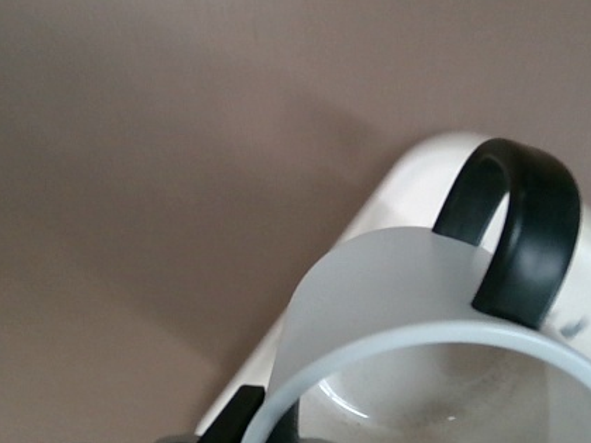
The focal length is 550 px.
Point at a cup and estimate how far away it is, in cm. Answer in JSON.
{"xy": [377, 329], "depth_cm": 11.1}
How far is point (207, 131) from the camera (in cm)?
26.2
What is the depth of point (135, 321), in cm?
28.2
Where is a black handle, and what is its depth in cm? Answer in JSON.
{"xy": [531, 262], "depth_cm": 10.8}
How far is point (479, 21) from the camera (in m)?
0.240
